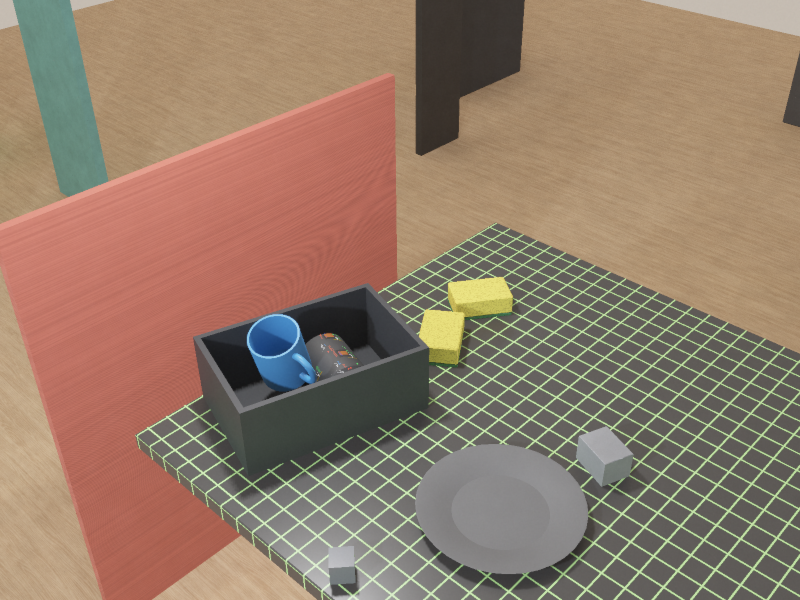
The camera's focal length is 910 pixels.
Quick check: how far is the block at <341, 565> from the box at <604, 456> (m)? Just the number.
Answer: 0.40
Quick check: how far is the surface at <86, 368> from the plate at <501, 509> (m)? Just the number.
Answer: 0.83
Quick check: how far is the mug at <278, 341> from the surface at <236, 311> (m)? Just the number.
Answer: 0.49
Quick check: how far is the surface at <490, 562> from the surface at <765, 563> (m)? Just the number.
Answer: 0.36
Quick check: how far is the surface at <231, 466> from the surface at <619, 474> (m)? Just the number.
Answer: 0.56
